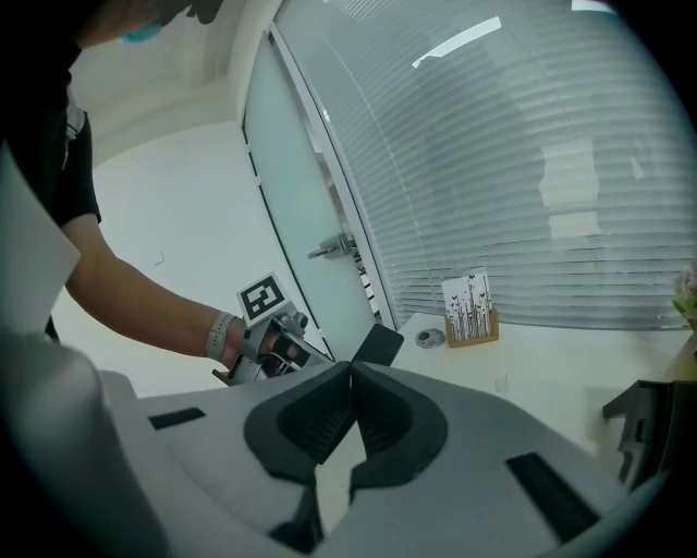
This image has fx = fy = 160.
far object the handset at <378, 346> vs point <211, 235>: point <211, 235>
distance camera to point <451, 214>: 311 mm
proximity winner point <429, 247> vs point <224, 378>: point <224, 378>
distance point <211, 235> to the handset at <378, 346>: 1384 mm
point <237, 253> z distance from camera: 1103 mm
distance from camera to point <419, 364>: 292 mm
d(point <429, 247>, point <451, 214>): 100 mm
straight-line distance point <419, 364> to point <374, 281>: 320 mm
